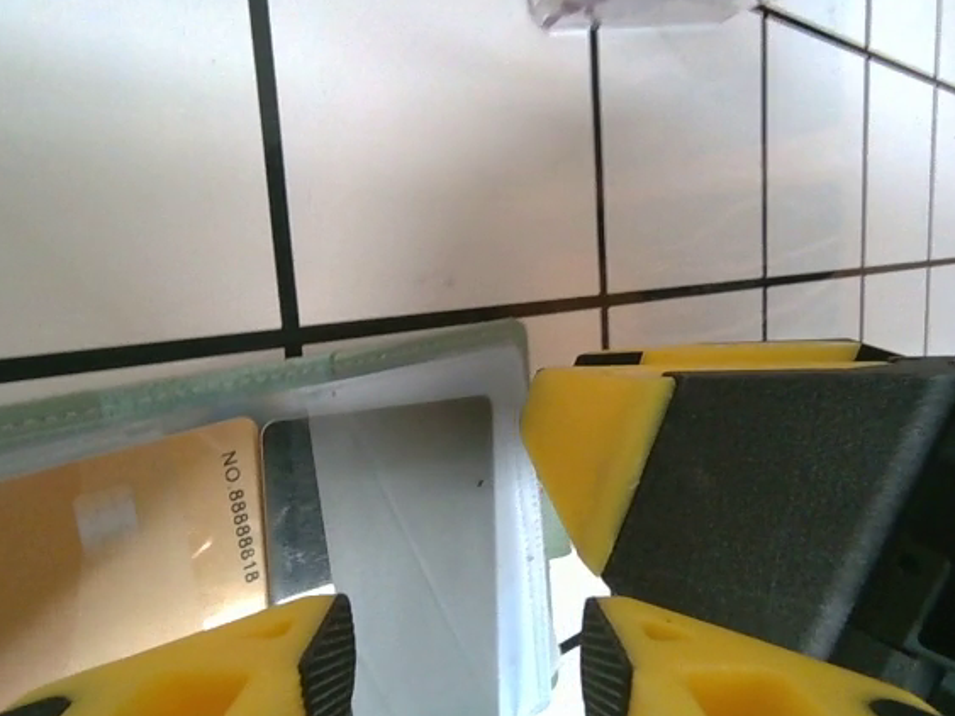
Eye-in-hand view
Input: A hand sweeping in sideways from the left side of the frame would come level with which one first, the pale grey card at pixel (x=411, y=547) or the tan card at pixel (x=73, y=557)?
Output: The tan card
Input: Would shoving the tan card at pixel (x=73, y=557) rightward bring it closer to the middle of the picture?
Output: Yes
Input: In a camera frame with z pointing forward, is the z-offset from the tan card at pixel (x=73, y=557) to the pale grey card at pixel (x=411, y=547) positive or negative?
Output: Positive
